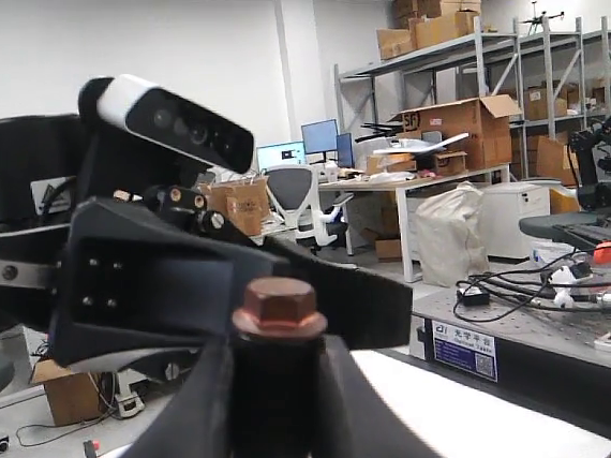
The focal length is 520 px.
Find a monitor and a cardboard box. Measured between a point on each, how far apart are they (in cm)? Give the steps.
Monitor: pixel (285, 152), depth ≈ 417.2 cm
Cardboard box: pixel (447, 28), depth ≈ 371.8 cm
Gap in the image plane ≈ 138.8 cm
Depth gap = 417.2 − 371.8 = 45.4 cm
Total distance = √(gap in the image plane² + depth gap²) = √(138.8² + 45.4²) = 146.0 cm
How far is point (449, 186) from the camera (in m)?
3.273
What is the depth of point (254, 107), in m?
4.115
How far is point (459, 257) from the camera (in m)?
2.866
